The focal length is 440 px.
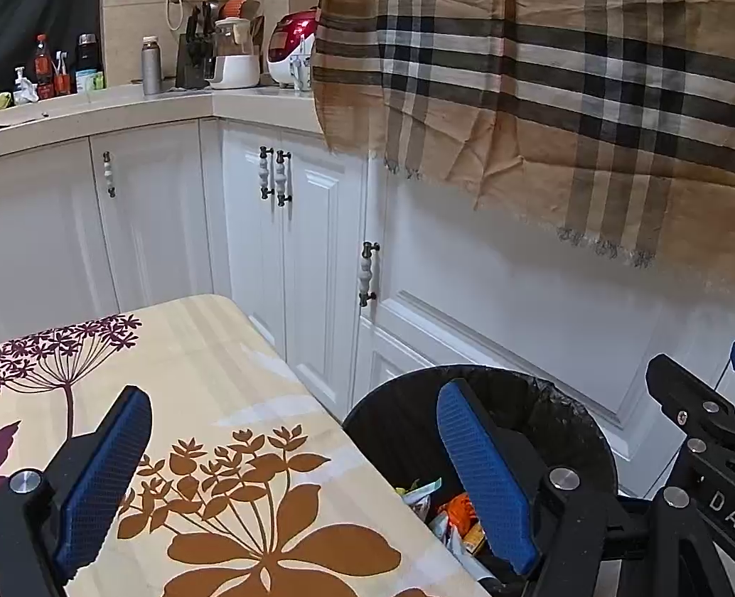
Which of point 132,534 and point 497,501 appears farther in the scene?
point 132,534

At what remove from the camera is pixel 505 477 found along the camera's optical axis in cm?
8.3

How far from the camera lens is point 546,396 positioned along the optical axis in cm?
44.8

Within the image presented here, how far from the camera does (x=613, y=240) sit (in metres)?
0.381

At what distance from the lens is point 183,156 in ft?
3.333

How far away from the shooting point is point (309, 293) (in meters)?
0.939

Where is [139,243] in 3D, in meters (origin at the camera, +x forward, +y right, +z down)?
(1.036, -0.599, -0.144)

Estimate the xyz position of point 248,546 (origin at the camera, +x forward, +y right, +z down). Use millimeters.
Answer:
(207, -60, 138)

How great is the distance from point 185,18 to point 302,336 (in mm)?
1244

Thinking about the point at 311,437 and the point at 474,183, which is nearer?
the point at 311,437

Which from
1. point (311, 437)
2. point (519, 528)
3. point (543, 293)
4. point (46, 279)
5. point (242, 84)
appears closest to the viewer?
point (519, 528)

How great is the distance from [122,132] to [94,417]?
875 millimetres

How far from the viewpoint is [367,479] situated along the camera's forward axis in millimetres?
257

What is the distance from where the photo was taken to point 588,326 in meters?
0.475

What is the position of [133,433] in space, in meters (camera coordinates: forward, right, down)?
(0.092, -0.056, 0.034)

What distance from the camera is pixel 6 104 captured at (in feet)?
3.234

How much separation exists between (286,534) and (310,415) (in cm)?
9.7

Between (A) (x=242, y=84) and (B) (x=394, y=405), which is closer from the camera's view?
(B) (x=394, y=405)

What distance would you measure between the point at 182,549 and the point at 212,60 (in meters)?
1.342

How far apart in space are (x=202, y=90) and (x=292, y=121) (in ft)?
2.310

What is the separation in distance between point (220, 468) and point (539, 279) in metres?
0.422

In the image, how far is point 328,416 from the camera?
0.990 feet

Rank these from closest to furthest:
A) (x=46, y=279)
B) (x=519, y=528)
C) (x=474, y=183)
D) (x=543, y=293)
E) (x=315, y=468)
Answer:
(x=519, y=528)
(x=315, y=468)
(x=474, y=183)
(x=543, y=293)
(x=46, y=279)
